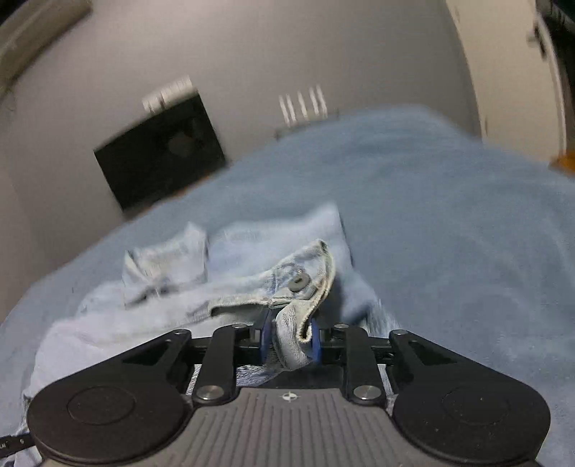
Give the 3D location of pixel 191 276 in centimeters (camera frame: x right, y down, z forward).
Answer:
(-15.2, 3.9, 38.4)

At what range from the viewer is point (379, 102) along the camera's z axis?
1.758 meters

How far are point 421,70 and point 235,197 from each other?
6.994 feet

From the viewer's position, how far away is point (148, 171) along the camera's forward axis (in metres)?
1.588

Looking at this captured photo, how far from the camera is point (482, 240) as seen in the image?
242mm

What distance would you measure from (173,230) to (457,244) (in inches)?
23.75

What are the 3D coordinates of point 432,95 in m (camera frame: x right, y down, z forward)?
(1.223, -1.357, 1.771)

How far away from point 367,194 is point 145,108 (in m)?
1.890

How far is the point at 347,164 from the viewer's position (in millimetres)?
542

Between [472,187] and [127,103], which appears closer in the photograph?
[472,187]

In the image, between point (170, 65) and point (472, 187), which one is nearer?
point (472, 187)

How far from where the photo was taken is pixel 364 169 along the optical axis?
0.490 meters

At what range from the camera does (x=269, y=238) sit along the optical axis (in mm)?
393

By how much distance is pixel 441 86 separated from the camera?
68.67 inches

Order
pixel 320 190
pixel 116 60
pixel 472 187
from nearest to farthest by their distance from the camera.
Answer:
pixel 472 187
pixel 320 190
pixel 116 60

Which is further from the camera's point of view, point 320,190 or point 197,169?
point 197,169

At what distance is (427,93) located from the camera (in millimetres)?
1760

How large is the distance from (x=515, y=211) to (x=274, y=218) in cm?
38.9

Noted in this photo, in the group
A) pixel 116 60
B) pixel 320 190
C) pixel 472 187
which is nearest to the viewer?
pixel 472 187

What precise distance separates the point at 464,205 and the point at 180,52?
2052 millimetres

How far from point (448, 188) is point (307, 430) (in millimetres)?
400

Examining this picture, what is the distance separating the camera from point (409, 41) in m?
1.545

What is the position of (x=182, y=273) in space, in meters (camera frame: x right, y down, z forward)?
(-0.174, 0.035, 0.398)
